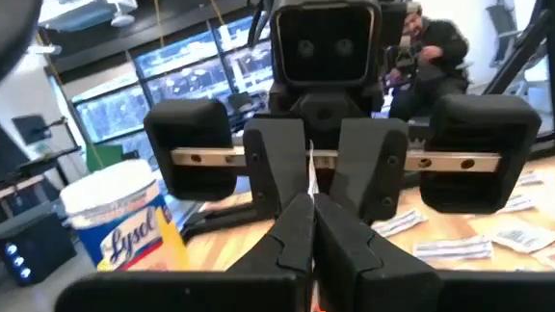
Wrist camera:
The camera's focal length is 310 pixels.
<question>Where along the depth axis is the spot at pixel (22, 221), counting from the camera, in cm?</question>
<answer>Roughly 315.5 centimeters.</answer>
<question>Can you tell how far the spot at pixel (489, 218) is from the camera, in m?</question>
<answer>It's about 0.417 meters away.</answer>
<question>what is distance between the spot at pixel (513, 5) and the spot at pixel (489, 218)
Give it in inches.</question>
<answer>153.8 inches</answer>
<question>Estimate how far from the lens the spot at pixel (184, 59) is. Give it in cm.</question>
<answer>473.3 centimeters or so.</answer>
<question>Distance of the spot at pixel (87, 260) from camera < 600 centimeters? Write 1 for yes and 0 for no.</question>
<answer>1</answer>
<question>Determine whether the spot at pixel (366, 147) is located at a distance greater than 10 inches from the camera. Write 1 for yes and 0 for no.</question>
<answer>0</answer>
